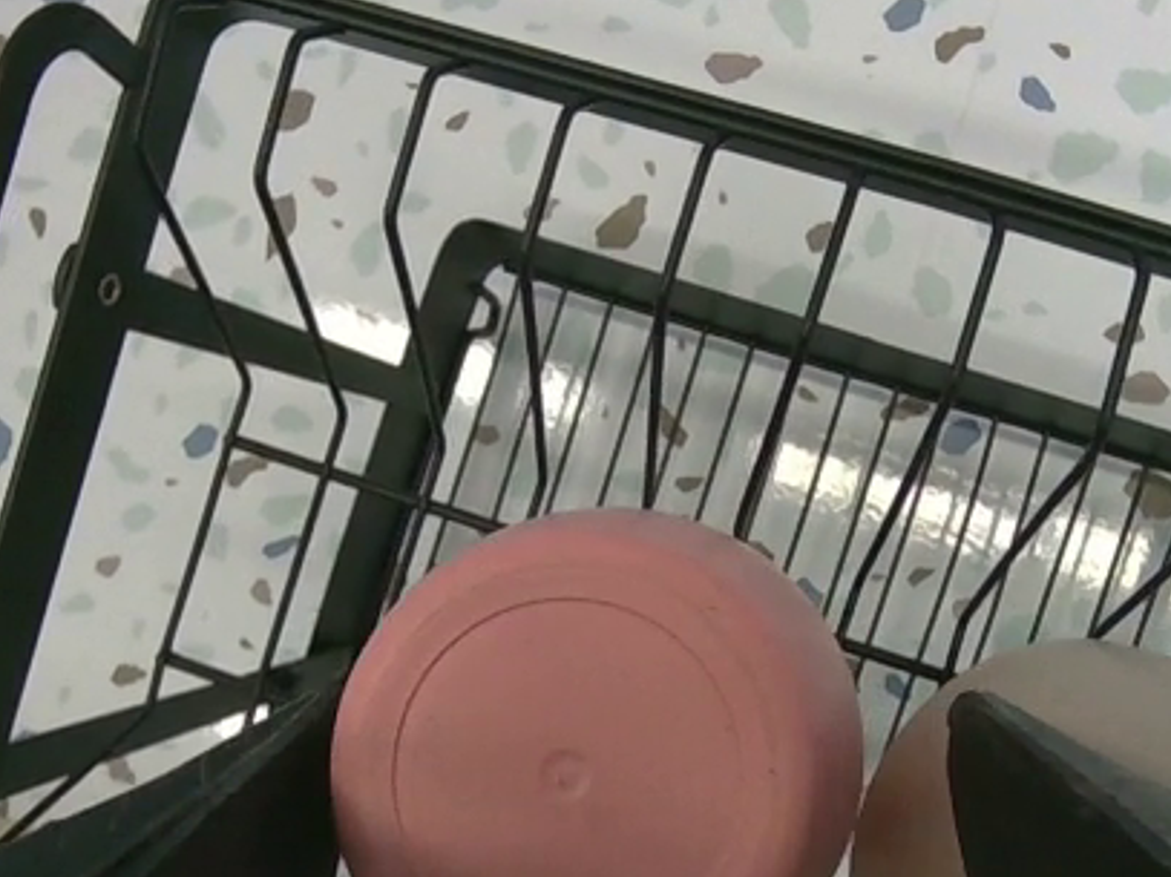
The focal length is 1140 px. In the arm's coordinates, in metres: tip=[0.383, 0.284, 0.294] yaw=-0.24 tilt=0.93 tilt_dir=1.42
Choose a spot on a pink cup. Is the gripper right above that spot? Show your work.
Pink cup: pixel (594, 763)
Going straight down, the gripper lands at: (647, 719)
Gap right in the image ≈ 0.000 m
Gap up in the image ≈ -0.002 m
Image right, in the arm's axes = (cos(yaw), sin(yaw)) = (cos(-0.24), sin(-0.24)) = (0.971, -0.238)
Image up, in the arm's axes = (-sin(yaw), cos(yaw)) = (0.238, 0.971)
Move = gap right × image right + gap up × image up = 0.000 × (0.971, -0.238) + (-0.002) × (0.238, 0.971) = (0.000, -0.002) m
Target = tip + move = (0.383, 0.284) + (0.000, -0.002) = (0.383, 0.282) m
Distance to move = √(0.000² + (-0.002)²) = 0.002 m
Lined up (within 0.02 m)? 0.002 < 0.02, so yes
